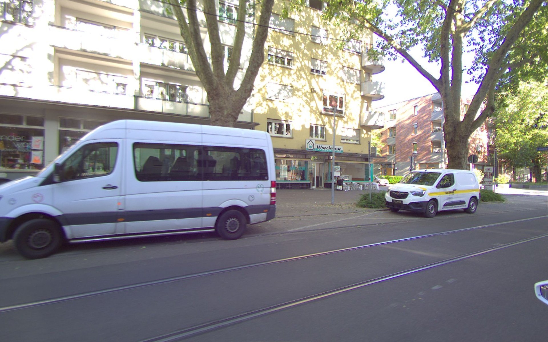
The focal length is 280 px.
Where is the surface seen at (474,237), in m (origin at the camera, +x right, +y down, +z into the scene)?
(4.73, 1.49, 6.70)

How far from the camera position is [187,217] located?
616 cm

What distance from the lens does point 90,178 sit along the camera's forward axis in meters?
5.35

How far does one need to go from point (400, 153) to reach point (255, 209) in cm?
4717

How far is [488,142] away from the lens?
4850 cm

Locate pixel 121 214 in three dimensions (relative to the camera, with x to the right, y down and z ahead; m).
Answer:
(-3.07, 0.79, 5.58)

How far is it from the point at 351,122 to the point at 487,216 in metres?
17.0

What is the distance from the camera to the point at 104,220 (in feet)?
17.8

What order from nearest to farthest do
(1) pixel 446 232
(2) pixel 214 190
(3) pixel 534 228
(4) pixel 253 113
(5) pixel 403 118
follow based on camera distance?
(2) pixel 214 190 → (1) pixel 446 232 → (3) pixel 534 228 → (4) pixel 253 113 → (5) pixel 403 118

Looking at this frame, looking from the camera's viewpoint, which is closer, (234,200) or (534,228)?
(234,200)

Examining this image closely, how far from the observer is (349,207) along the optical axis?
11705mm

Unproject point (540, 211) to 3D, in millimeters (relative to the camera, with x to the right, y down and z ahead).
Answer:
(11201, 1563, 11901)

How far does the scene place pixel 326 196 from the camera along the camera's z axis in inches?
647

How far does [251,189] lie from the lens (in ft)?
22.4

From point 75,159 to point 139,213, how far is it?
1501 mm

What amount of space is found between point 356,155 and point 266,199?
21734mm

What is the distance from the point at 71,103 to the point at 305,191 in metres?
14.1

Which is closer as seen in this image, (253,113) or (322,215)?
(322,215)

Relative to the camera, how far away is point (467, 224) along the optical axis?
8526 millimetres

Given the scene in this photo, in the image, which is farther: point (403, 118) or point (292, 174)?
point (403, 118)

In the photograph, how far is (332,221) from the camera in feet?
29.1

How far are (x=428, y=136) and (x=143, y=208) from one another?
154ft

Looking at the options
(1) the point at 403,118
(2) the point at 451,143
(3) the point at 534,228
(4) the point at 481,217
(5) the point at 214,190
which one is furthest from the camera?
(1) the point at 403,118
